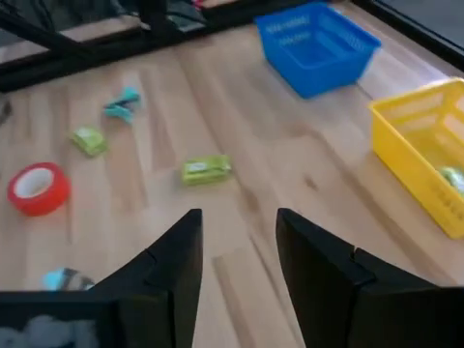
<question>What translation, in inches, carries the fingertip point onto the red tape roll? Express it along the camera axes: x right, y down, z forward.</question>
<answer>(-8.6, -0.1, 10.2)</answer>
